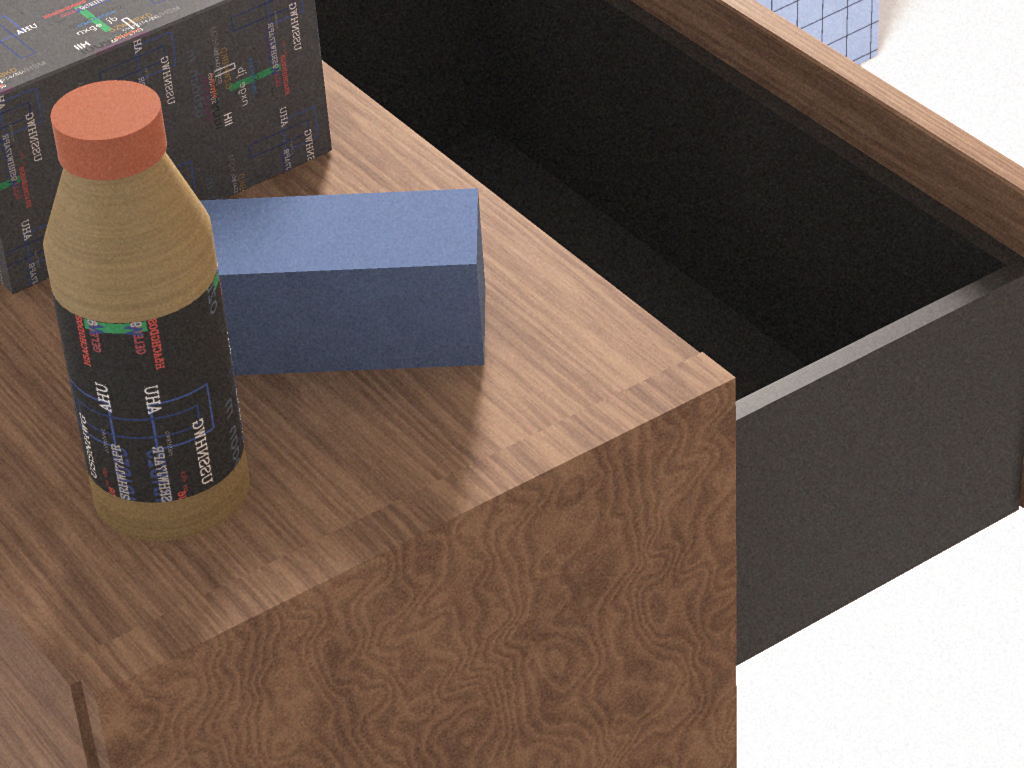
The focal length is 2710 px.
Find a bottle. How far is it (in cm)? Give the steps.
Location: (142, 320)
Edge pixels: (58, 325), (221, 294)
Size in pixels = √((221 - 58)² + (325 - 294)²) = 166 px
True size ≈ 4.7 cm
Distance = focal length × true size / size in pixels = 2710 × 4.7 / 166 = 76.7 cm
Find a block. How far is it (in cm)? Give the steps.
Location: (351, 280)
Edge pixels: (340, 194), (347, 370)
Size in pixels = √((347 - 340)² + (370 - 194)²) = 176 px
True size ≈ 5.7 cm
Distance = focal length × true size / size in pixels = 2710 × 5.7 / 176 = 87.8 cm
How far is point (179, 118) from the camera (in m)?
0.912
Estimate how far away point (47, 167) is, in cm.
88.8
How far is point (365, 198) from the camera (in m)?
0.868
